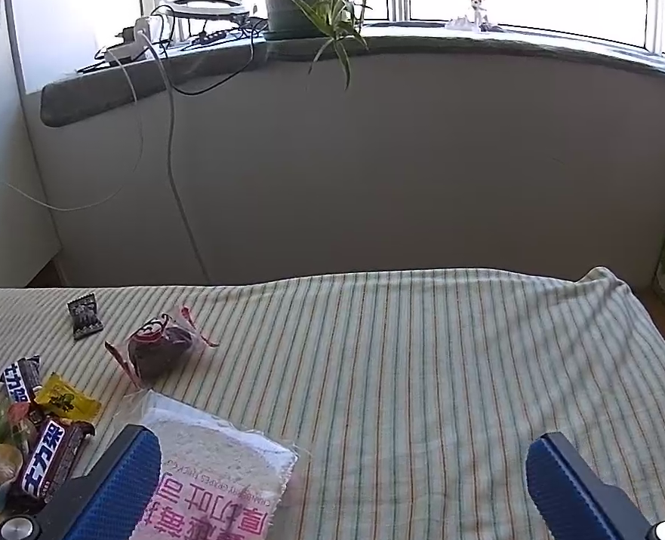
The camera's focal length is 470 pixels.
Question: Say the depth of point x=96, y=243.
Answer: 80.3cm.

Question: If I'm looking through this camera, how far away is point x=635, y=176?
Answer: 67.8cm.

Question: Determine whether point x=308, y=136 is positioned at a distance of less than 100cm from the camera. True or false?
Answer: True.

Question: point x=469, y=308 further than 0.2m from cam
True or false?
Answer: True.

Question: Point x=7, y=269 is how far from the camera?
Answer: 66.7cm.

